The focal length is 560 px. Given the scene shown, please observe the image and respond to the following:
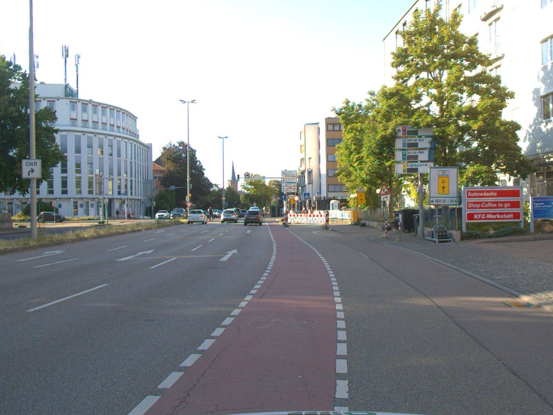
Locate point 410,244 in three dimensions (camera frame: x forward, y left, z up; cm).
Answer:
(2200, -533, -141)

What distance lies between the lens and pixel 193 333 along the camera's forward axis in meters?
7.04

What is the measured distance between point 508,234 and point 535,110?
9.89m

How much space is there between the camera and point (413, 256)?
59.1 feet

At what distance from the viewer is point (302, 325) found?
24.3ft

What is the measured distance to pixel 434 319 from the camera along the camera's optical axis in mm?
7911

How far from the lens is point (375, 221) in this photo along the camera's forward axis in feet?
135

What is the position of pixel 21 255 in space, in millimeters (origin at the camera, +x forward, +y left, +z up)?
(19075, 8487, -1530)

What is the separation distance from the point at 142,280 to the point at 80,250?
10.0 metres

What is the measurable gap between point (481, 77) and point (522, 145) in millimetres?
6204

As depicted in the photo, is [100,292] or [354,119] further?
[354,119]

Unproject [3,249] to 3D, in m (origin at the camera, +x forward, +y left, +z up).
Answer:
(19.66, 9.36, -1.38)

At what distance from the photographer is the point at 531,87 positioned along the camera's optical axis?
29.8m

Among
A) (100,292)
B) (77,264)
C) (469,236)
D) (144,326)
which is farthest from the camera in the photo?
(469,236)

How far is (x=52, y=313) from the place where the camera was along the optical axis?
852 cm

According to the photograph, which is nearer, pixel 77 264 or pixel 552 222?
pixel 77 264

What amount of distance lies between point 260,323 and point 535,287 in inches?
232

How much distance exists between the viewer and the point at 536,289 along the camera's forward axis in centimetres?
1025

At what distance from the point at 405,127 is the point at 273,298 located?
18641mm

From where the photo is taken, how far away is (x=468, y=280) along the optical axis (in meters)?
12.1

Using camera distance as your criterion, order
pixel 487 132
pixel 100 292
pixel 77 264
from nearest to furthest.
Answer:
pixel 100 292
pixel 77 264
pixel 487 132

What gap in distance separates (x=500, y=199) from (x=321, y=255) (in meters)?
9.49
